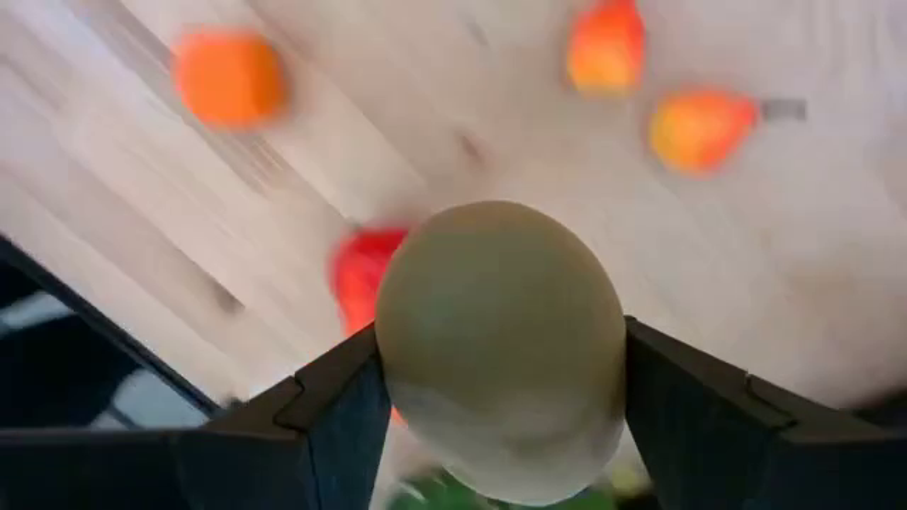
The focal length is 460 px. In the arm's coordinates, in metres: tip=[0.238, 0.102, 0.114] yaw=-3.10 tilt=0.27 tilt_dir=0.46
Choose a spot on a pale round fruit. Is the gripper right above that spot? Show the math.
Pale round fruit: pixel (502, 330)
Going straight down, the gripper lands at: (500, 333)
Offset right in the picture: about 0.003 m
Offset up in the picture: about 0.016 m
Picture right, in the arm's axes = (cos(yaw), sin(yaw)) = (cos(-3.10), sin(-3.10)) = (-0.999, -0.042)
Picture up, in the arm's axes = (-sin(yaw), cos(yaw)) = (0.042, -0.999)
Move = offset right * picture right + offset up * picture up = 0.003 * (-0.999, -0.042) + 0.016 * (0.042, -0.999) = (-0.002, -0.016) m
New position = tip + move = (0.238, 0.102) + (-0.002, -0.016) = (0.236, 0.086) m
Distance to move = sqrt((-0.002)^2 + (-0.016)^2) = 0.016 m
Lined up (within 0.02 m)? 0.016 < 0.02, so yes
